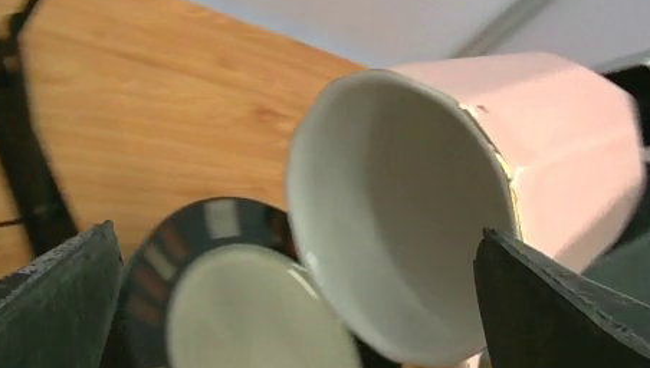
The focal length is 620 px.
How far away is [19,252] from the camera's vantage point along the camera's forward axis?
380mm

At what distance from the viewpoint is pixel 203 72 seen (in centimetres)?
62.4

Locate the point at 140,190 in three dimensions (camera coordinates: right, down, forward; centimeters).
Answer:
(-14.3, 0.5, 47.6)

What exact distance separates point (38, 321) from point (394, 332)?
10.7 centimetres

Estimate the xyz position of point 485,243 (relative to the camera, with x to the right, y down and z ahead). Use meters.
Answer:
(0.037, 0.014, 0.144)

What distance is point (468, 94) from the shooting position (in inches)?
5.94

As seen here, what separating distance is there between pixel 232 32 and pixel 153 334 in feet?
1.454

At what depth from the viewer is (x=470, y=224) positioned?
0.176 meters

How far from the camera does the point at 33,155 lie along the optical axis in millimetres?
348

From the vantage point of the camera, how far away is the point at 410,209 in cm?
18.7

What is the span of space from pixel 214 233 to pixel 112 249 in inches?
11.30

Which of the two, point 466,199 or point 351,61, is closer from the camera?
point 466,199

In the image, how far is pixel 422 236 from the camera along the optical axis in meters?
0.186

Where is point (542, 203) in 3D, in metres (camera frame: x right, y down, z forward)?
(0.052, 0.005, 0.150)

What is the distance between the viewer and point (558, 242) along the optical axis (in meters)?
0.156

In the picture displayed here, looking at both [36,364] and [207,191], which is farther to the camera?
[207,191]

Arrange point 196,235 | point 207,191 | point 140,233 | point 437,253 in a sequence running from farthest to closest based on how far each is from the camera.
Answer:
1. point 207,191
2. point 140,233
3. point 196,235
4. point 437,253

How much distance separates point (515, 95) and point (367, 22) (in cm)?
71.5

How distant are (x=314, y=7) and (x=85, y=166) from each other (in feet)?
1.382

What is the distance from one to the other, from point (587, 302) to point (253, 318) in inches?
13.37

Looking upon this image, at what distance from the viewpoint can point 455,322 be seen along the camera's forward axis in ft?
0.574

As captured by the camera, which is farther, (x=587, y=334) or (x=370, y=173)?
(x=370, y=173)

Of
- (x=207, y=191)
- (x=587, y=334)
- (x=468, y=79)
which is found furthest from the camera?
(x=207, y=191)
